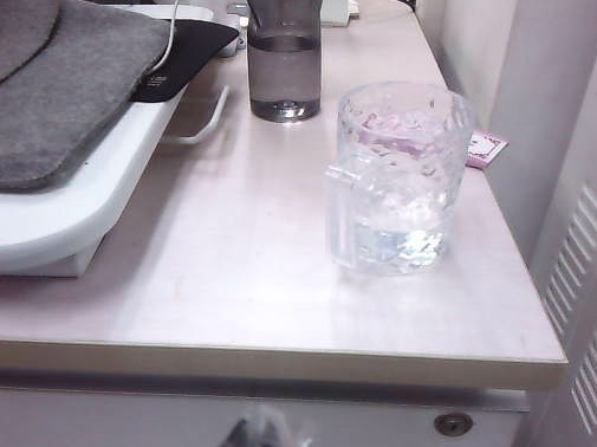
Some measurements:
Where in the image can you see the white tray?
(95, 195)
